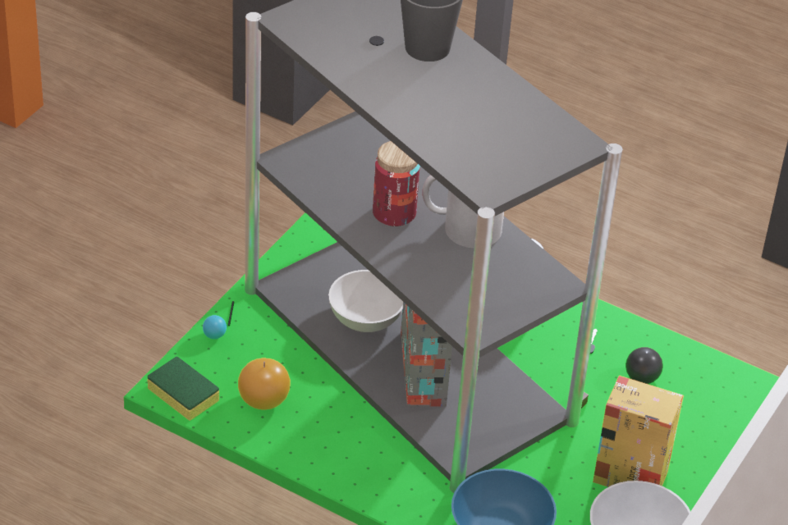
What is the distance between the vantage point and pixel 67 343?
13.740 feet

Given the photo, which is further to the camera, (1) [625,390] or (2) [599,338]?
(2) [599,338]

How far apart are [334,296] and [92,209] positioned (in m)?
1.326

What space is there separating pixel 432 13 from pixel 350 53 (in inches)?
5.59

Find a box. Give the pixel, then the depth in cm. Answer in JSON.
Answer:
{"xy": [637, 434], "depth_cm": 299.0}

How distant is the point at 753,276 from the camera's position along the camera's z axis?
4430mm

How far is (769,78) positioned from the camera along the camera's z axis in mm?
4933

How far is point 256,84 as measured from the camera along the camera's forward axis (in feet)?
10.031

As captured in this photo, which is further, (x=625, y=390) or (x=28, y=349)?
(x=28, y=349)

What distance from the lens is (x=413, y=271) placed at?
2.997 meters

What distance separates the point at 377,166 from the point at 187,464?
114.7cm

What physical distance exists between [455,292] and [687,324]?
56.70 inches

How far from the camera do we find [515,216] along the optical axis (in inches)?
178.46

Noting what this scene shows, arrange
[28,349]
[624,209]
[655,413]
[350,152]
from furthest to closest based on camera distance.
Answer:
[624,209]
[28,349]
[350,152]
[655,413]

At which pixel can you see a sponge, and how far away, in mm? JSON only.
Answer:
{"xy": [183, 388], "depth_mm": 3144}

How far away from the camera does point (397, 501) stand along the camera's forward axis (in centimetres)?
304.1

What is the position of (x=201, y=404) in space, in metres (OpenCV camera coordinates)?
(-0.283, 0.209, 3.135)

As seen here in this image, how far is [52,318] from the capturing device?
423.6 centimetres

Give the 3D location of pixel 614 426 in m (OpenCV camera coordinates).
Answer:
(0.309, 0.230, 2.996)
